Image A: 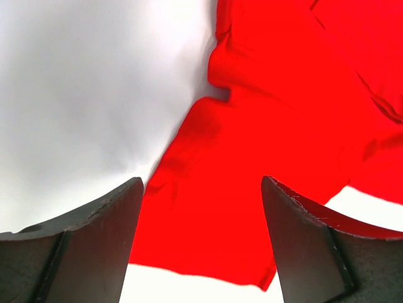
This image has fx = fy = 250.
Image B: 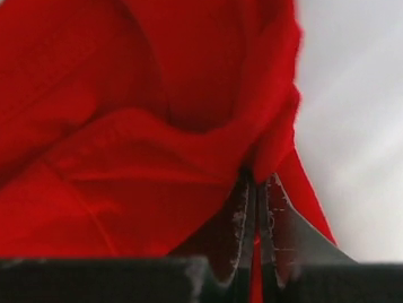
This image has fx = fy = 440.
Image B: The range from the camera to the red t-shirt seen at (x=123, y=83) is 14.8 centimetres.
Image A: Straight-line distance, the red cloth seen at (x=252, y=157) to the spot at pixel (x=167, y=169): 6.9 centimetres.
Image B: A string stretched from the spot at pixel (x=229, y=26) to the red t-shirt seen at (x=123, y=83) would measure 3.8 centimetres.
